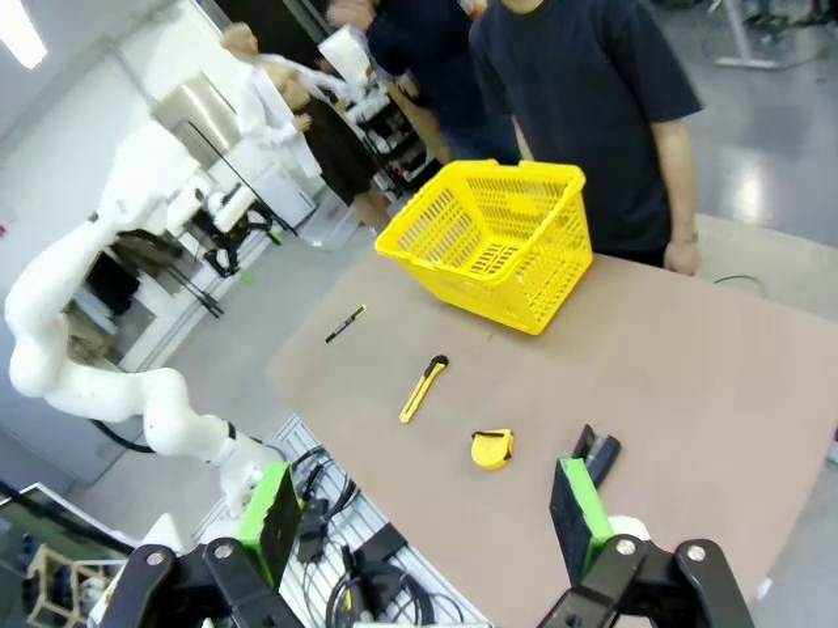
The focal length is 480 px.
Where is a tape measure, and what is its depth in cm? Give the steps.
Location: (494, 449)
Opposite edges: (492, 429), (492, 470)
Span in the image = 470 - 429 = 41 px
True span ≈ 6.2 cm
Depth = focal length × true span / span in the image = 480 × 6.2 / 41 = 72.6 cm
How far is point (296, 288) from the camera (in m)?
3.491
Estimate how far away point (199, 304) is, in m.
4.277
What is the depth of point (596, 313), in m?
0.752
